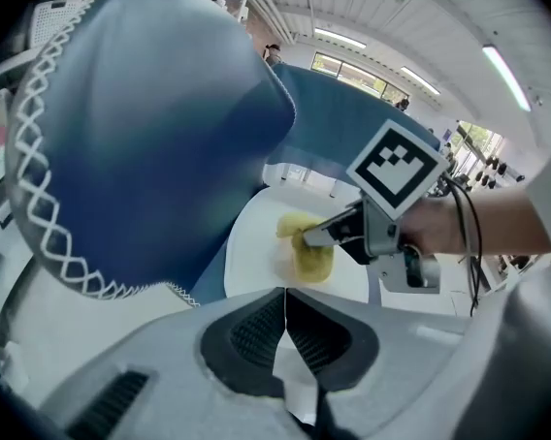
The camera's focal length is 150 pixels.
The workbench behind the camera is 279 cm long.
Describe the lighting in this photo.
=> Bright, with ceiling lights and daylight from windows
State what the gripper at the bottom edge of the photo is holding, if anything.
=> Nothing; its fingers are closed and empty
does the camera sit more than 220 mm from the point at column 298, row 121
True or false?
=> True.
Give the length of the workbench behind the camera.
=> 279 cm
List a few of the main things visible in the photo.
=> Blue stitched material, soft yellow item, white surface, grippers, square black-and-white marker, ceiling lights
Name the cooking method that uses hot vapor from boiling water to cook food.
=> Steaming
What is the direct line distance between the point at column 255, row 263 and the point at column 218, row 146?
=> About 198 mm.
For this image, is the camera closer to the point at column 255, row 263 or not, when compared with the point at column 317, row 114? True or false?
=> True.
